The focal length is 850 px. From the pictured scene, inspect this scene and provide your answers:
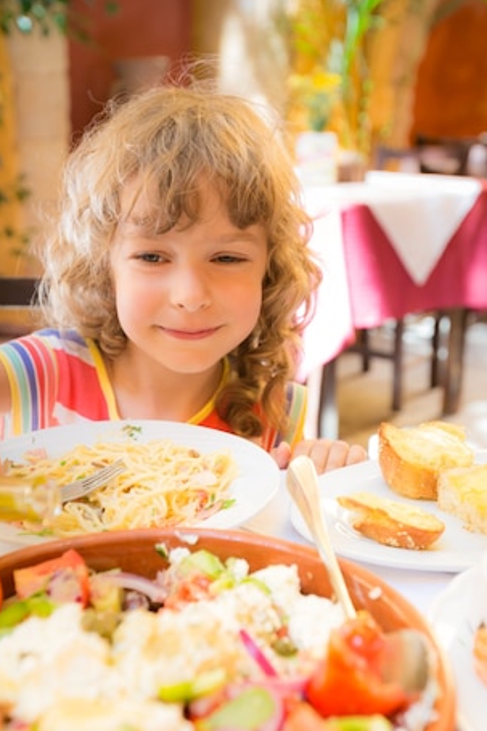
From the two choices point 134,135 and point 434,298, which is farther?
point 434,298

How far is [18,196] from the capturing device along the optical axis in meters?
4.49

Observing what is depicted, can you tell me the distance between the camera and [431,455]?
993 millimetres

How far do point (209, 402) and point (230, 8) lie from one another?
5215mm

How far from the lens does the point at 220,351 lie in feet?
4.33

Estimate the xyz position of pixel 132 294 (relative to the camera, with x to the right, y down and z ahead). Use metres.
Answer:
(-0.16, -0.10, 1.26)

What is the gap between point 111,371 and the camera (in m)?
1.48

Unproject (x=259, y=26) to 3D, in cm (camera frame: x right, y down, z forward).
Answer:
(11, -235, 609)

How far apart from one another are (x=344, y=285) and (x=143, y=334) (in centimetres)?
178

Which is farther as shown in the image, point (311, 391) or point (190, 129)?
point (311, 391)

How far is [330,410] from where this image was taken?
325 centimetres

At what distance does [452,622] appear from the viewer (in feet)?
2.16

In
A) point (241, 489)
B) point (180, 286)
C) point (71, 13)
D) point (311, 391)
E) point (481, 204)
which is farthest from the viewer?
point (71, 13)

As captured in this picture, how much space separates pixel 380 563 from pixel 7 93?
14.3 feet

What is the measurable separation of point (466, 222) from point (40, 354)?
2.53 metres

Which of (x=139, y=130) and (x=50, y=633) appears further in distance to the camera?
(x=139, y=130)

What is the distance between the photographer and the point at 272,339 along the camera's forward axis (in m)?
1.51

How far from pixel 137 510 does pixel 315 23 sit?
5.78 m

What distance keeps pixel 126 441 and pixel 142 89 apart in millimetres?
821

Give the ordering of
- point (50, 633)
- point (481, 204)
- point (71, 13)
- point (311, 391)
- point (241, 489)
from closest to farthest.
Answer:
point (50, 633) < point (241, 489) < point (311, 391) < point (481, 204) < point (71, 13)

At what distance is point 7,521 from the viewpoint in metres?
0.72

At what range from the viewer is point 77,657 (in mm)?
497

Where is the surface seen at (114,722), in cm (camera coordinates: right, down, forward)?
(-7, 19, 44)
